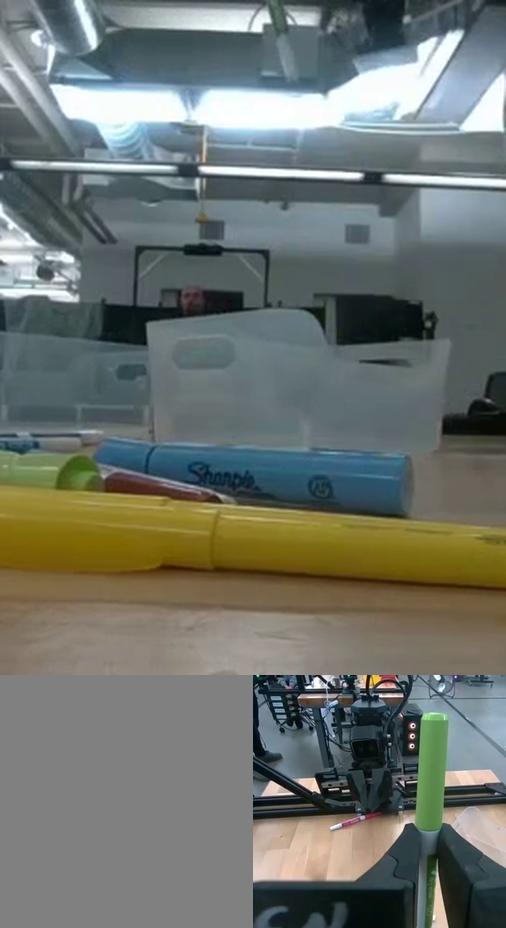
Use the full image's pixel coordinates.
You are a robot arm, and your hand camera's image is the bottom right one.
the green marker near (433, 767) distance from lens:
9 centimetres
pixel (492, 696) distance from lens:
492 centimetres
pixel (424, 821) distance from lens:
10 centimetres
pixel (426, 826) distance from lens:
10 centimetres
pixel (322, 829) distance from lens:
59 centimetres
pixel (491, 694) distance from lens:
500 centimetres
